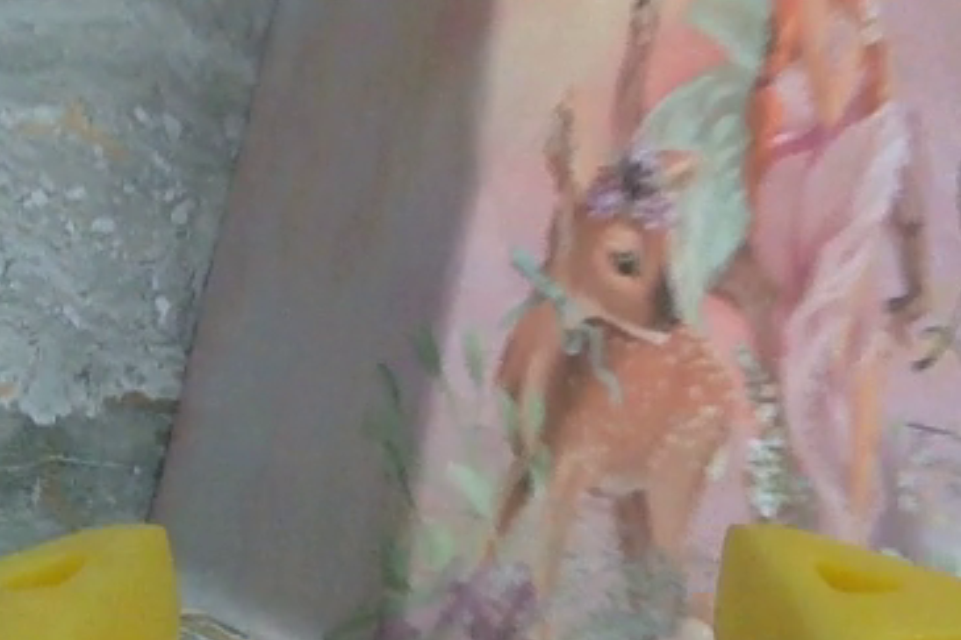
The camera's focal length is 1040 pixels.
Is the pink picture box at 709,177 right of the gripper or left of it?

Right for the pink picture box at 709,177.

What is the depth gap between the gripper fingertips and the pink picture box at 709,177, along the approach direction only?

Approx. 7.8 centimetres.

